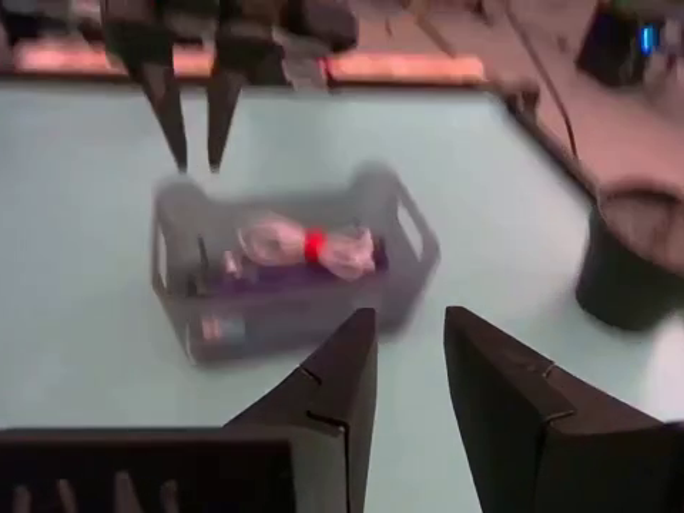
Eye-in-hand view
**What's the 3D distance pixel [96, 111] to the potted plant at [663, 257]? Round it. Use a full sentence.**
The segment joining pixel [96, 111] and the potted plant at [663, 257] has a length of 63 centimetres.

**Guess how far pixel [23, 368] is from the lens. Round it. Tell me briefly.**
The distance between the lens and pixel [23, 368] is 33 centimetres.

**Estimate the camera's range to the potted plant at [663, 257]. Round it. Use a full sentence.**
Relative to the camera, the potted plant at [663, 257] sits at a depth of 33 centimetres.

**Estimate the distance between the camera and pixel [309, 299]. Round it. Use a full sentence.**
The distance between the camera and pixel [309, 299] comes out to 31 centimetres.

**Work out how far pixel [43, 356] is from the camera's viewpoint. Round it. Tell me briefly.**
The z-distance from the camera to pixel [43, 356] is 34 centimetres.

